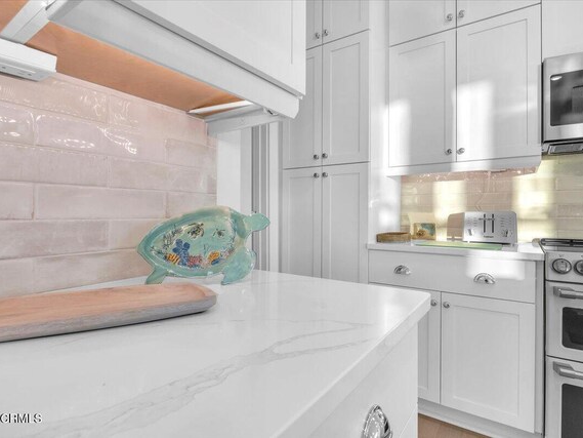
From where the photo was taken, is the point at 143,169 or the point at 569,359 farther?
the point at 569,359

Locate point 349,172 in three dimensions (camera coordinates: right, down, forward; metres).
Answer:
(0.38, -0.30, 2.18)

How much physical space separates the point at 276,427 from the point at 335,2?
2584 mm

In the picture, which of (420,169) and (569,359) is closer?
(569,359)

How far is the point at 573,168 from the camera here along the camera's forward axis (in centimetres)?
200

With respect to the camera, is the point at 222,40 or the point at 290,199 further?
the point at 290,199

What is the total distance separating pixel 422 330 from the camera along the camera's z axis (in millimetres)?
1930

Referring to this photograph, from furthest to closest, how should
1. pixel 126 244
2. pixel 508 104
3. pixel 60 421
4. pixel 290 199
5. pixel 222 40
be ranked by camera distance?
pixel 290 199, pixel 508 104, pixel 126 244, pixel 222 40, pixel 60 421

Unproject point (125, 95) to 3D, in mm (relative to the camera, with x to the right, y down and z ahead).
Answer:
(-442, -327, 854)

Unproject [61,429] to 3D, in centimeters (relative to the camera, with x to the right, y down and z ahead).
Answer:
(-19, 17, 26)

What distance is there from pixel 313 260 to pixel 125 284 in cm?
165

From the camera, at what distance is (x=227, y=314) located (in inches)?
22.5

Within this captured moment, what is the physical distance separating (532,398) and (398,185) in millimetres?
1443

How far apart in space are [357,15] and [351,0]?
123 millimetres

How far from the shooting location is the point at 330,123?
2269mm

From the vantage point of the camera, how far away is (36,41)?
59cm

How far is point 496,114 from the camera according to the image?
190 centimetres

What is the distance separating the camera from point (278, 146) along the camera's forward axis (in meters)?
2.49

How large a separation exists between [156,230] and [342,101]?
1.81 m

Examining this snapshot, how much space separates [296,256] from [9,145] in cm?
191

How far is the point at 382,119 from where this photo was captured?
7.36 feet

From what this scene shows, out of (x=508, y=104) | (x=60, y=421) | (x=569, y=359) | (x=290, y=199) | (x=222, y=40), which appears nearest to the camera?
(x=60, y=421)

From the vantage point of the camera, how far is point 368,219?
6.90 ft
